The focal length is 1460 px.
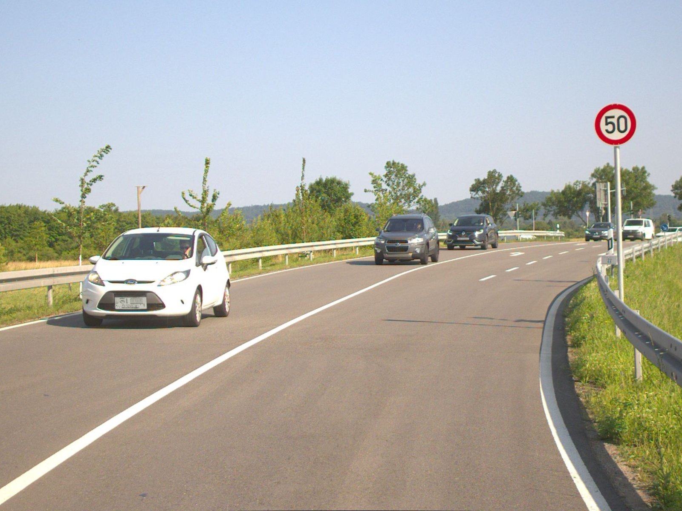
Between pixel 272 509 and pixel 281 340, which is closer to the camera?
pixel 272 509

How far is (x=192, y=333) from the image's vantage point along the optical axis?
19754 millimetres

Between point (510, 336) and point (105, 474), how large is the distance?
11.5 m

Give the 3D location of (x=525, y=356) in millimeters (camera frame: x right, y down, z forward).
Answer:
(2128, 1157, 16805)

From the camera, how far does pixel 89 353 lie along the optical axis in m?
16.6

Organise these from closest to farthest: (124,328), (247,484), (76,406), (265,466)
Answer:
(247,484) < (265,466) < (76,406) < (124,328)

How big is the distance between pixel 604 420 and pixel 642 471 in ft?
7.52

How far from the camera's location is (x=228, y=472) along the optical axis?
352 inches

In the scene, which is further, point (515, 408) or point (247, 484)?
point (515, 408)

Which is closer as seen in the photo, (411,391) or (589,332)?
(411,391)

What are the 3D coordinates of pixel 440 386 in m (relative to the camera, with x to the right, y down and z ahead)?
(0.93, 1.22, 13.68)

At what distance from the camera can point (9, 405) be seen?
12.0 meters

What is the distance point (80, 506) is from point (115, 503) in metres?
0.24

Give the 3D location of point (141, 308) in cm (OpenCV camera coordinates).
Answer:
(-293, 77, 2149)

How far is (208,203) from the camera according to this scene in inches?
2164

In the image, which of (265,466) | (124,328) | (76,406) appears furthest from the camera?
(124,328)

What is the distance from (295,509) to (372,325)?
13.6 metres

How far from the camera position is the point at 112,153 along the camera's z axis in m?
40.3

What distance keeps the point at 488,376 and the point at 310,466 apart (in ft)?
18.5

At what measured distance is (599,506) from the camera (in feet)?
26.3

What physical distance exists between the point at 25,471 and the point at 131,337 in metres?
10.0

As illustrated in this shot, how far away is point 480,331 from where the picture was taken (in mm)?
20420

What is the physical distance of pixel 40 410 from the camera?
11.8 metres
